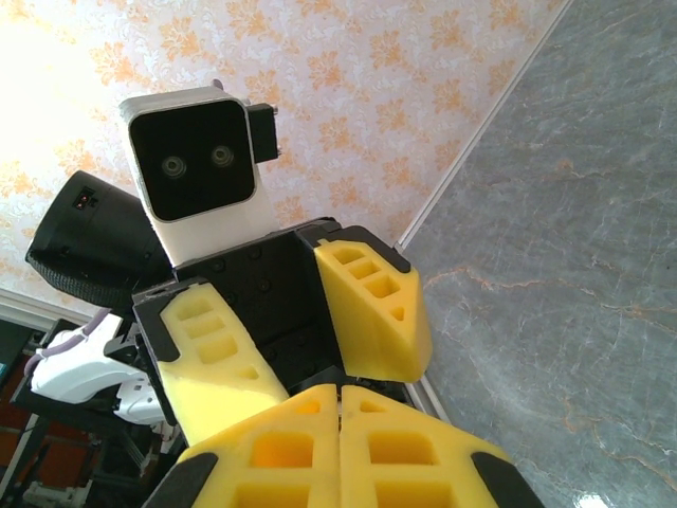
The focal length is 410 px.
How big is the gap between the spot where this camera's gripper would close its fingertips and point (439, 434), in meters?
0.029

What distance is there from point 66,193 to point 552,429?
375 millimetres

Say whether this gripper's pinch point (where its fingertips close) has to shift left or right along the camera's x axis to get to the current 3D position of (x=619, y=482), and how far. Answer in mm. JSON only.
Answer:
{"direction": "right", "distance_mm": 187}

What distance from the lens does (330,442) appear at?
0.067 metres

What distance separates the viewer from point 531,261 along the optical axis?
16.39 inches

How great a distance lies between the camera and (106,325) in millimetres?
332

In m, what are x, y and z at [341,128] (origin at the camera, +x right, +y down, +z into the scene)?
(-0.003, -0.188, 0.639)

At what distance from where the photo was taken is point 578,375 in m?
0.329

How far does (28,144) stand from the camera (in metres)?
0.554

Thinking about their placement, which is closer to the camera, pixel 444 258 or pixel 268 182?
pixel 444 258

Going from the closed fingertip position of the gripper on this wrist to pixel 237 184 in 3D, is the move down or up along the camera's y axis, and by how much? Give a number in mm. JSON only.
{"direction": "up", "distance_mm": 62}

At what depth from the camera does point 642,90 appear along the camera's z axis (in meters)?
0.386

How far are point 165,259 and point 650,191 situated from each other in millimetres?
375

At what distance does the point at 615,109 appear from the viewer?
405 mm

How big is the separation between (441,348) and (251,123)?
0.385 m

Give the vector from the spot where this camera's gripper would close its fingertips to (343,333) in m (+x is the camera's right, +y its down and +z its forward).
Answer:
(0.000, -0.002, 0.070)

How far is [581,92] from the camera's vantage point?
1.488 ft

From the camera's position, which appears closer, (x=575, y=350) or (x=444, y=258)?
(x=575, y=350)

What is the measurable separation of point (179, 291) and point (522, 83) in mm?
559

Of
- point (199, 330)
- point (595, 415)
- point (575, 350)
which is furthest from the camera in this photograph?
point (575, 350)

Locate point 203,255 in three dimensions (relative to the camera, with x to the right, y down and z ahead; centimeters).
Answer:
(-5.7, 0.2, 17.0)

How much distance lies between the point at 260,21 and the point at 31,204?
0.416 metres

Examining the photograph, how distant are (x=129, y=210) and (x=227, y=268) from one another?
9.4cm

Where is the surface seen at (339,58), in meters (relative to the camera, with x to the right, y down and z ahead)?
(-0.005, -0.276, 0.594)

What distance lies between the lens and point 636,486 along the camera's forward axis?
0.881 ft

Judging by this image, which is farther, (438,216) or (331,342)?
(438,216)

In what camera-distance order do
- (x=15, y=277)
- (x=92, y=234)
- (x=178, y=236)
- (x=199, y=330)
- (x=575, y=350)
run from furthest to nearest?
(x=15, y=277)
(x=575, y=350)
(x=92, y=234)
(x=178, y=236)
(x=199, y=330)
